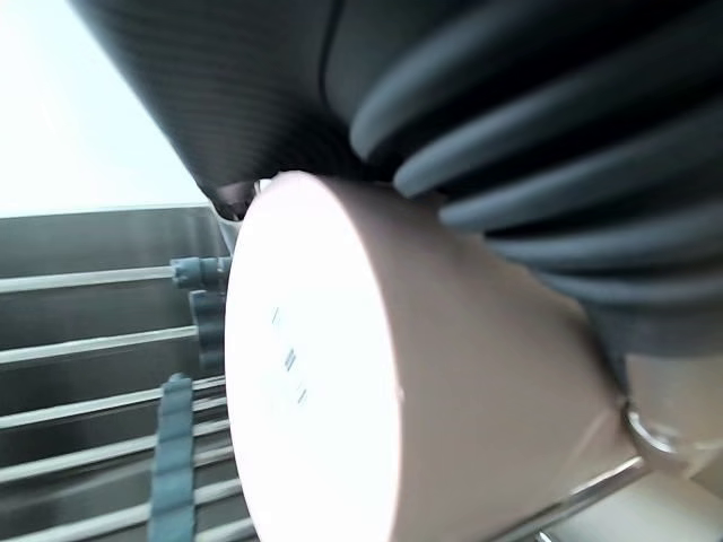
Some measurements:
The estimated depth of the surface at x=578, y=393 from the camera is 81 millimetres.
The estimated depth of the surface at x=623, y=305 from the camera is 64 millimetres.
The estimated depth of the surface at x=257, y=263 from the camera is 106 millimetres.
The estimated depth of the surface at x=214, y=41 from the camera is 62 millimetres.
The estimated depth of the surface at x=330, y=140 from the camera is 84 millimetres.
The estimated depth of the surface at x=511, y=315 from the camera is 79 millimetres.
